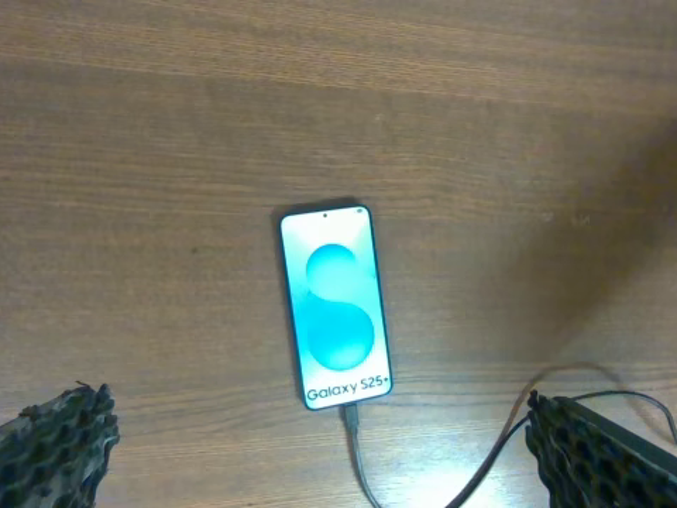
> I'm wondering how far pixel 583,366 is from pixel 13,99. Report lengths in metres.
Just about 0.525 m.
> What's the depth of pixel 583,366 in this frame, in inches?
Looks like 17.2 in.
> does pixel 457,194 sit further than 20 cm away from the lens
Yes.
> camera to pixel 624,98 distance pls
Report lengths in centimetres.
It's 44.5 cm away.
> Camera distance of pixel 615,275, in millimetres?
The camera is 446 mm from pixel 615,275.
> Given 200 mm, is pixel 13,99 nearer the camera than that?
No.
